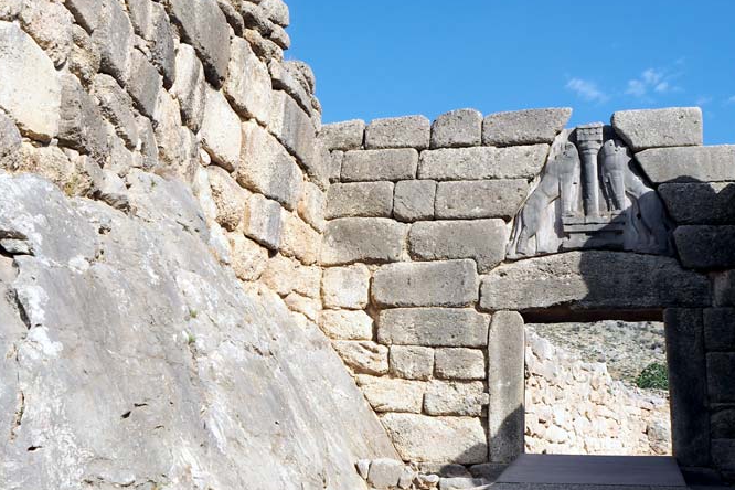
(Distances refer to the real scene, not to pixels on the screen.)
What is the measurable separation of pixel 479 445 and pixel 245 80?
12.1ft

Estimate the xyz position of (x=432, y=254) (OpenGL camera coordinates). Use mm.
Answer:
(591, -86, -8447)

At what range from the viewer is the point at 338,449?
669 centimetres

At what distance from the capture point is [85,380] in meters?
3.71

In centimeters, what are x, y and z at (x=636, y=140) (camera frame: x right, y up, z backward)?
(239, 93, -826)

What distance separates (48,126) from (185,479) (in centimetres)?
189

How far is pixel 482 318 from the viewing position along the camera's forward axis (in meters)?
8.20

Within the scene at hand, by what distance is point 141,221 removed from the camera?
16.9ft

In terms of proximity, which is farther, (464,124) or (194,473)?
(464,124)

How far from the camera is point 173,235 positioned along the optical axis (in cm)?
541

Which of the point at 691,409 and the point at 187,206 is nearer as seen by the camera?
the point at 187,206

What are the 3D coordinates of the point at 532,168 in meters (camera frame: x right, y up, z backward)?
(1.50, 0.70, -8.42)

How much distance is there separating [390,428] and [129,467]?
4741 millimetres

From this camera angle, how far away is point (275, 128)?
7621mm

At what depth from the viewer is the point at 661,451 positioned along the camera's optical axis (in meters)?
15.3

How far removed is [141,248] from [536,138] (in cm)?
467

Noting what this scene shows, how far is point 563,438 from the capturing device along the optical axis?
12.3m

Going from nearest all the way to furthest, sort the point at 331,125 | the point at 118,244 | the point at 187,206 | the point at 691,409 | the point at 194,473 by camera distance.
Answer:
the point at 194,473, the point at 118,244, the point at 187,206, the point at 691,409, the point at 331,125

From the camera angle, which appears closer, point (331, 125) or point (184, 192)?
point (184, 192)

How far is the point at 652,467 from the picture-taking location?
783 cm

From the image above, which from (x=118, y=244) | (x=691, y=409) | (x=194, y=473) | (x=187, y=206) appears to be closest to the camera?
(x=194, y=473)

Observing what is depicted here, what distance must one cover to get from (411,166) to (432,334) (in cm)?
164

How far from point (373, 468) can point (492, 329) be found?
177 centimetres
